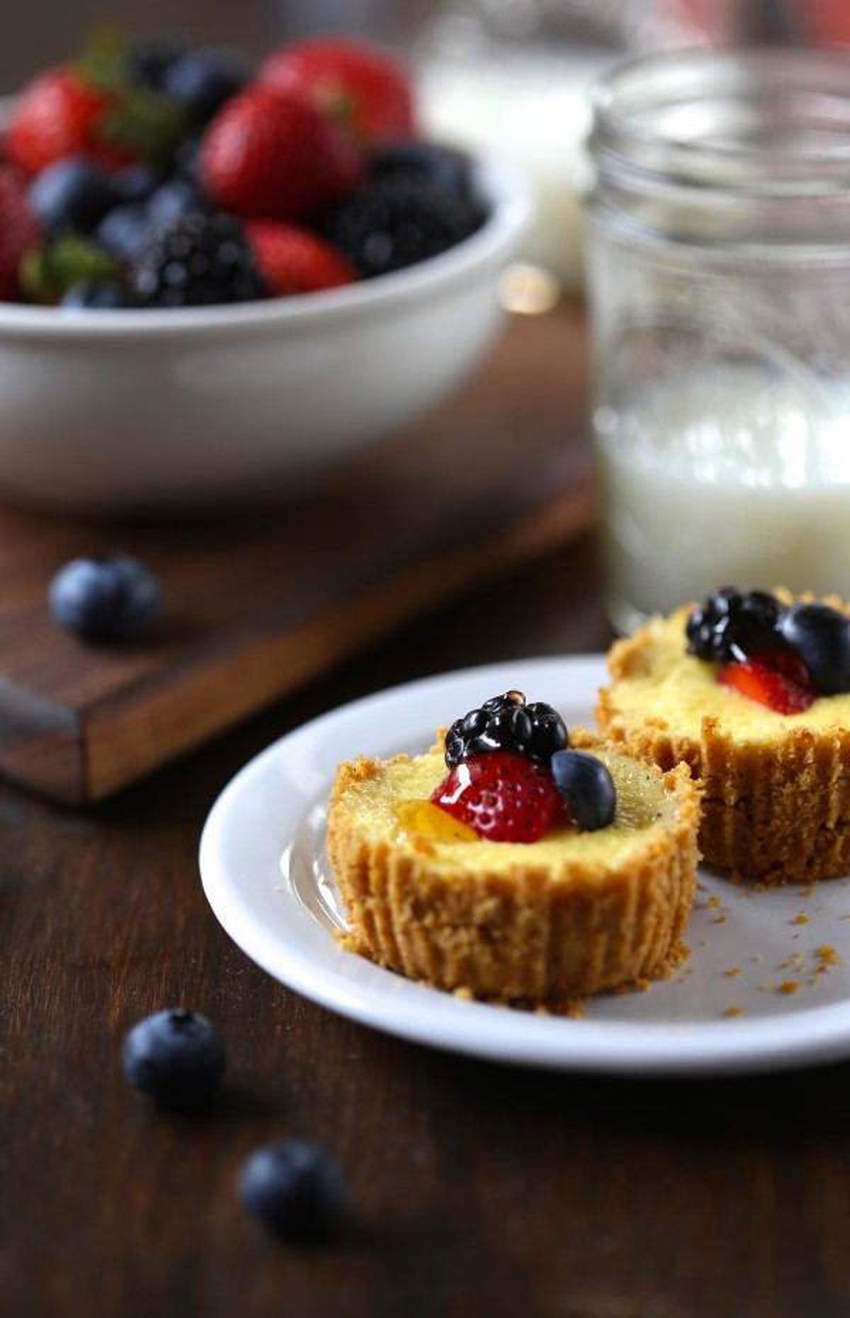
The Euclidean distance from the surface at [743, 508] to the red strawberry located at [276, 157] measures 12 centimetres.
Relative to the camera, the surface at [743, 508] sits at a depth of 51 centimetres.
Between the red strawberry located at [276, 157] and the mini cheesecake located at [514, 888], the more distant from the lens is the red strawberry.
